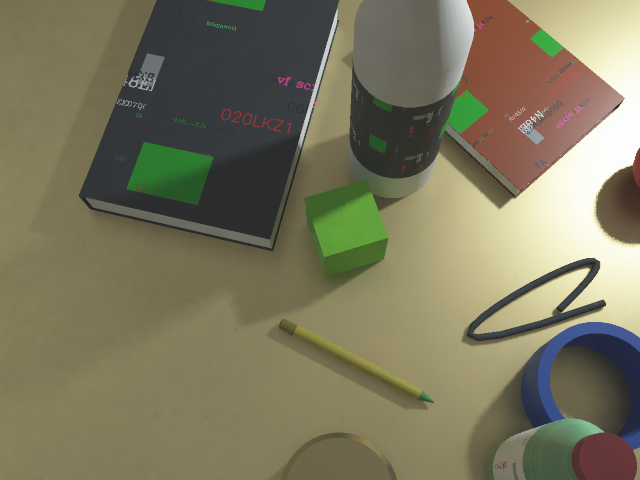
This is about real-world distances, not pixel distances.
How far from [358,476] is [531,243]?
243mm

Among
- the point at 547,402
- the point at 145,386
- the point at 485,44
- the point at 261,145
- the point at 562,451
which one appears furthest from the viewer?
the point at 485,44

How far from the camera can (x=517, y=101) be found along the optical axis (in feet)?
2.015

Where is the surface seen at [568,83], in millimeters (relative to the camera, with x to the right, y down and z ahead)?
(221, -139, 619)

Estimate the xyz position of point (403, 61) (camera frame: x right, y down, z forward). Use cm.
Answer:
(5.1, -10.8, 42.2)

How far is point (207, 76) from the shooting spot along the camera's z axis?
614 mm

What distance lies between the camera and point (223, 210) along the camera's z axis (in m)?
0.569

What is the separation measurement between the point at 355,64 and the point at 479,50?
0.708 ft

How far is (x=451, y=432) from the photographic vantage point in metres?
0.534

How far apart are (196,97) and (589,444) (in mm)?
417

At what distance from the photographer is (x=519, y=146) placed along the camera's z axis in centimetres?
59.9

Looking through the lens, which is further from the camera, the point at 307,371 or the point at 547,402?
the point at 307,371

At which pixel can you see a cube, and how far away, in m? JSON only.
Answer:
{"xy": [346, 227], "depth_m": 0.539}

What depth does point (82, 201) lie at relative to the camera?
23.91 inches

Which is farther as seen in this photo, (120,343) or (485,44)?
(485,44)

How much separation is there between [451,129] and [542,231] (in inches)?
4.66

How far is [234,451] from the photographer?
0.532m

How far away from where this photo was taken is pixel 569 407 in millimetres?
539
